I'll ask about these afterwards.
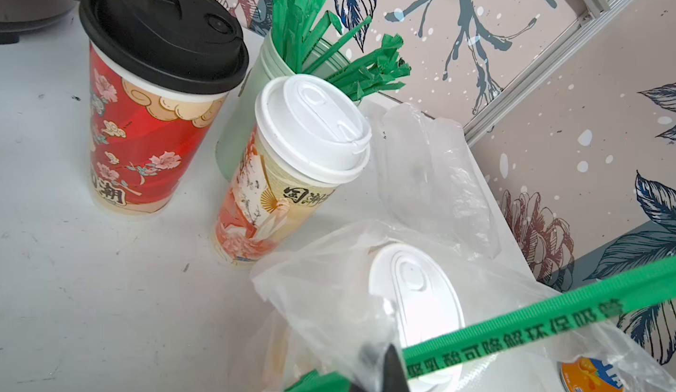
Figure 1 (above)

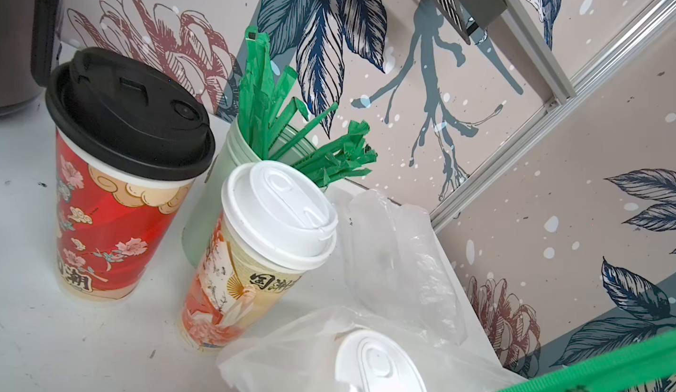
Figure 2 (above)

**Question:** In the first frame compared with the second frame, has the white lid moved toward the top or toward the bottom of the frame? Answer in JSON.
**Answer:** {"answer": "toward the top"}

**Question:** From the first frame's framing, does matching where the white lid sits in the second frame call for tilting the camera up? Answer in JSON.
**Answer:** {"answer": "yes"}

